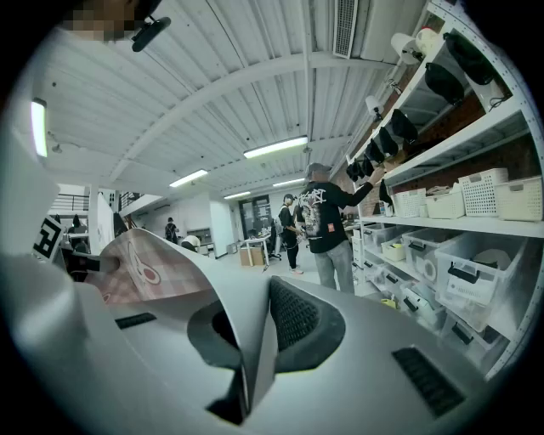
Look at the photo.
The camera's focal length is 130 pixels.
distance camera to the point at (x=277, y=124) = 2.02 metres
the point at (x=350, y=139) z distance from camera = 2.32 metres
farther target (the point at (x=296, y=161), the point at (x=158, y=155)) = the point at (x=296, y=161)
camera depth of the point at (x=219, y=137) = 2.08 metres
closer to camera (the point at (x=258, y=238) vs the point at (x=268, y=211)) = the point at (x=258, y=238)
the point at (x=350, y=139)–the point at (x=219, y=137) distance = 2.72 metres
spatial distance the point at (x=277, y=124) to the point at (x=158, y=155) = 2.45 metres
